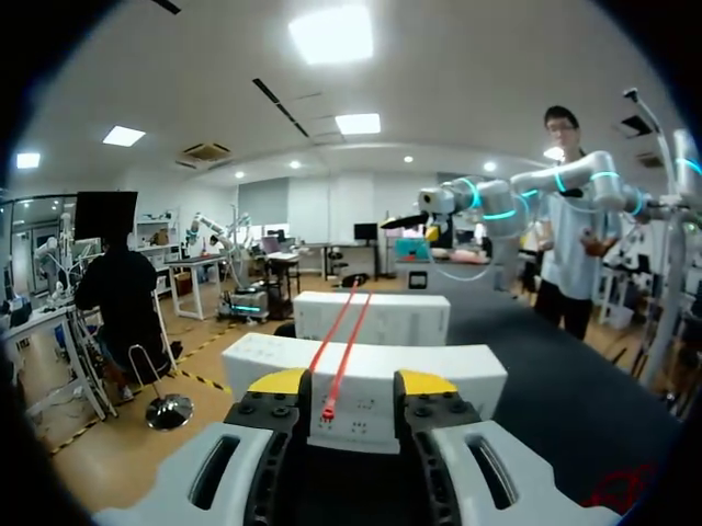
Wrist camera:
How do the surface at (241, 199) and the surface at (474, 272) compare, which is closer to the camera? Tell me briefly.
Pretty sure it's the surface at (474, 272).
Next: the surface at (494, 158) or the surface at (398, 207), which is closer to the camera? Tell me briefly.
It's the surface at (494, 158).
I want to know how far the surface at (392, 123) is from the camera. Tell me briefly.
It's roughly 288 centimetres from the lens.
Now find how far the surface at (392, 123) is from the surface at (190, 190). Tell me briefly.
About 444 centimetres.
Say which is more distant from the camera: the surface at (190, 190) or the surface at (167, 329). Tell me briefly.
That would be the surface at (190, 190).
